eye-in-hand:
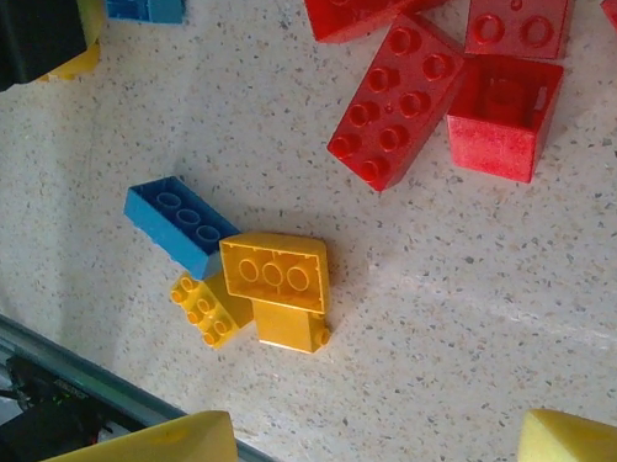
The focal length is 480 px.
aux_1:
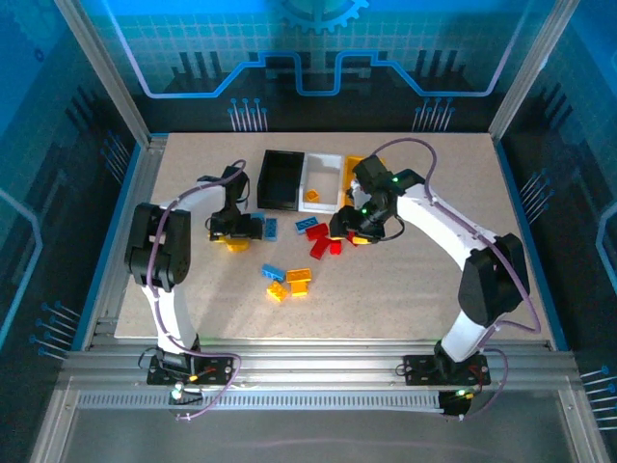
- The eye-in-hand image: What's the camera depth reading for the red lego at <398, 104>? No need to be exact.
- 18 centimetres.
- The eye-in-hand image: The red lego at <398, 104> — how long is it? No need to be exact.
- 6 centimetres.
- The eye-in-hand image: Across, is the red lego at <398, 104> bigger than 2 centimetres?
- Yes.
